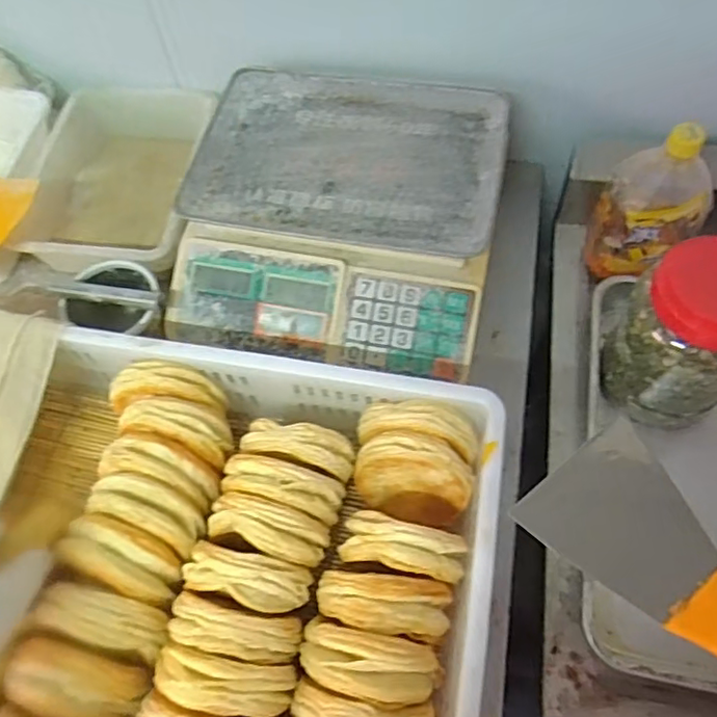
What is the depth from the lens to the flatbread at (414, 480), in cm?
55.8
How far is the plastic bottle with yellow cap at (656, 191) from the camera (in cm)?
66.1
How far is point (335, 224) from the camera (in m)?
0.645
